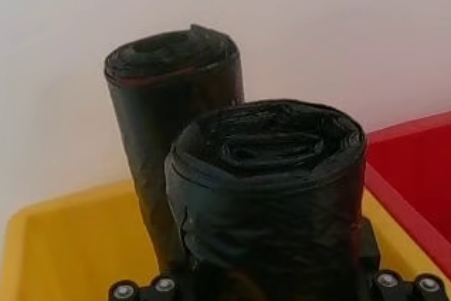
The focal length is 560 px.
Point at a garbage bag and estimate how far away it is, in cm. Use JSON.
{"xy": [264, 176], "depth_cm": 13.4}
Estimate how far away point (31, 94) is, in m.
0.314
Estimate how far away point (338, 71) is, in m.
0.352
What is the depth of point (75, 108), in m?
0.326
